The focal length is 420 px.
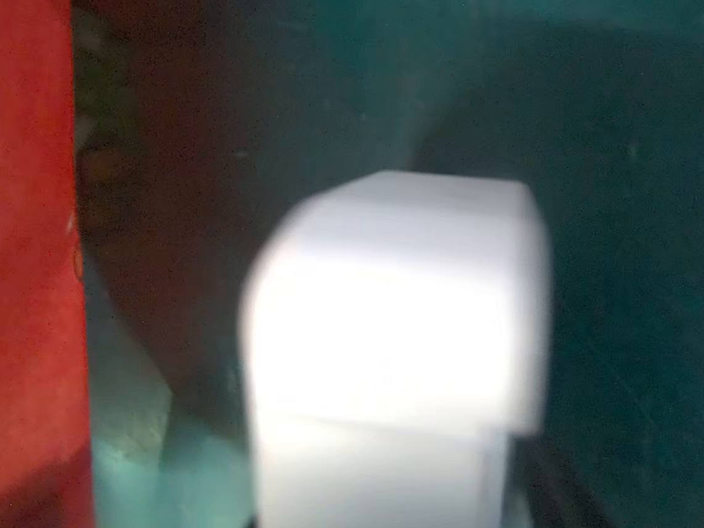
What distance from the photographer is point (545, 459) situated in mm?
76

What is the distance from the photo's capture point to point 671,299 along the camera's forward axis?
0.232ft

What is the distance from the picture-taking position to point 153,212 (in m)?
0.142

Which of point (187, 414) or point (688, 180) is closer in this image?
point (688, 180)

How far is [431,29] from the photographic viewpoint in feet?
0.274

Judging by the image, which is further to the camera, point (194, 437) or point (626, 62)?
point (194, 437)

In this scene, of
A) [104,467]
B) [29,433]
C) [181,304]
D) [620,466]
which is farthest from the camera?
[104,467]

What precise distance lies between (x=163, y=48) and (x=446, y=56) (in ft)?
0.278

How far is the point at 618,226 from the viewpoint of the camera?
0.073m

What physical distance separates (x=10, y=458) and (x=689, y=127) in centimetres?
15.5

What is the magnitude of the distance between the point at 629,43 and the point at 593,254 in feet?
0.119

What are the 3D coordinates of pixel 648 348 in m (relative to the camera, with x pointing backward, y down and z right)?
(-0.075, 0.015, 0.058)

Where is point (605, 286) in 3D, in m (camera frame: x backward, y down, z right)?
(-0.076, 0.004, 0.050)

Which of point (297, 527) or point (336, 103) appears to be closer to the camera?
point (297, 527)

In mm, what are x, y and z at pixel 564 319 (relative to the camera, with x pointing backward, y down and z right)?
(-82, 11, 45)

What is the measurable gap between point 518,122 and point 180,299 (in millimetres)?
115

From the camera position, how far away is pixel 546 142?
7.6 cm

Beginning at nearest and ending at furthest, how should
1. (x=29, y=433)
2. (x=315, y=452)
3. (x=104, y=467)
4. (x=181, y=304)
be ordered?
(x=315, y=452) < (x=29, y=433) < (x=181, y=304) < (x=104, y=467)

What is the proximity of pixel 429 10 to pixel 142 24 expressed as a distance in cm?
8.8

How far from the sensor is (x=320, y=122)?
4.04 inches

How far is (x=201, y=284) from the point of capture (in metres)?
0.138

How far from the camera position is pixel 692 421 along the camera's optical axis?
0.240 feet
